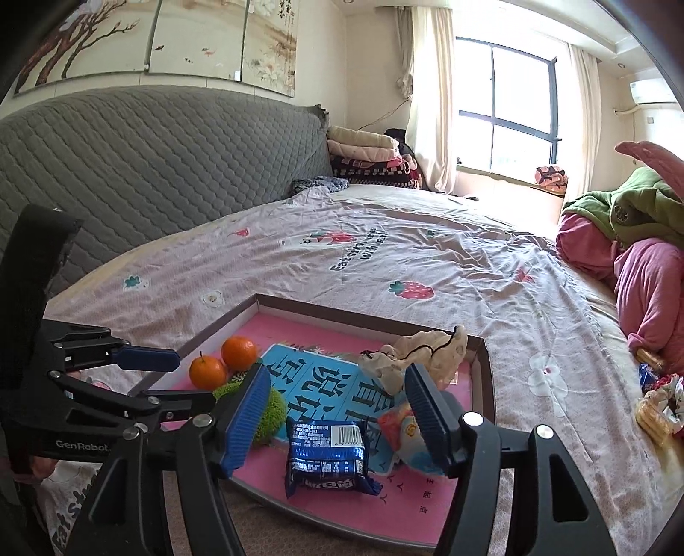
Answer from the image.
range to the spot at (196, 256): 519 mm
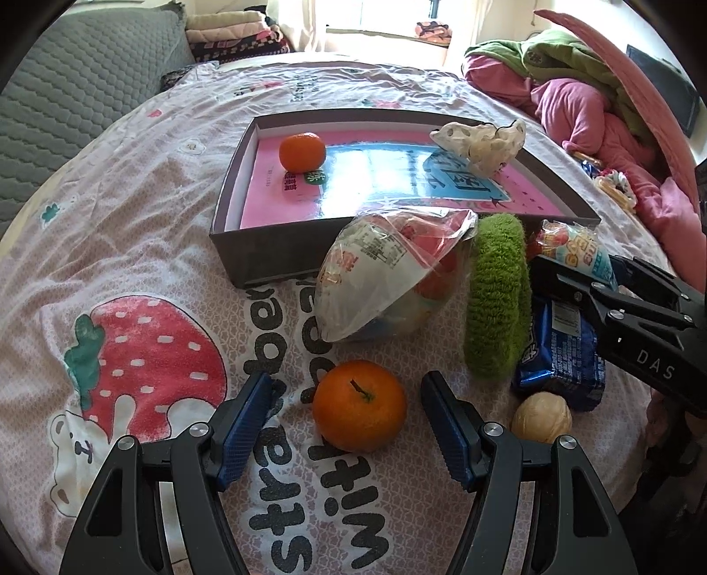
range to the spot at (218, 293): 134 mm
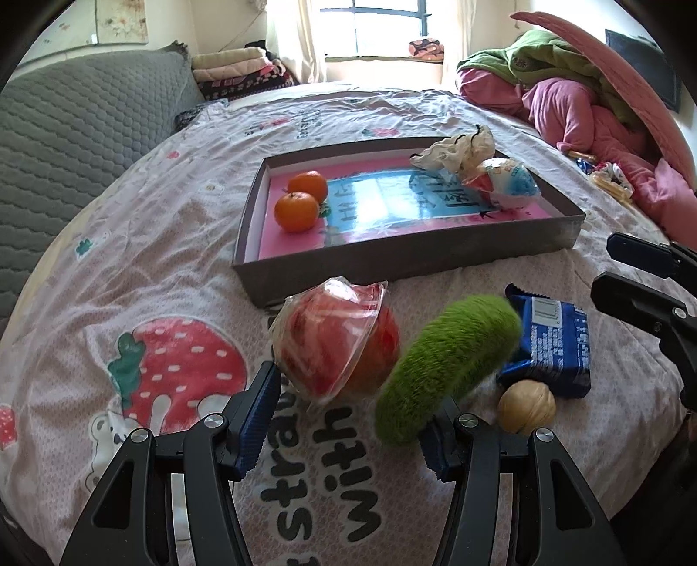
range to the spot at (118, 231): 269 mm
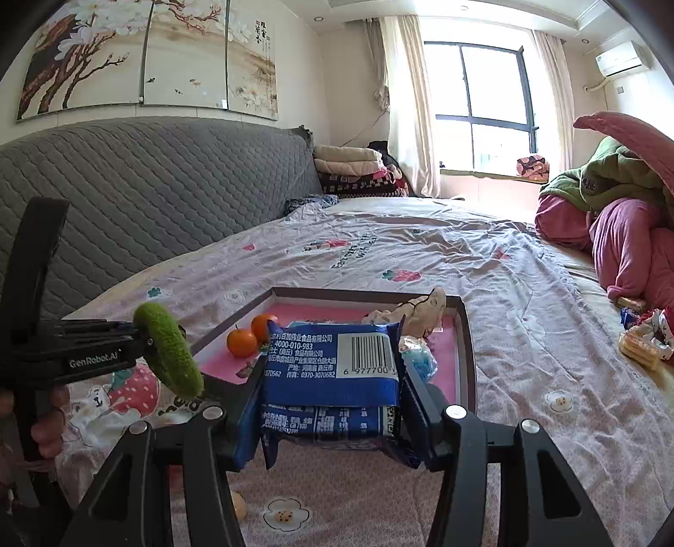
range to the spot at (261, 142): 1313 mm
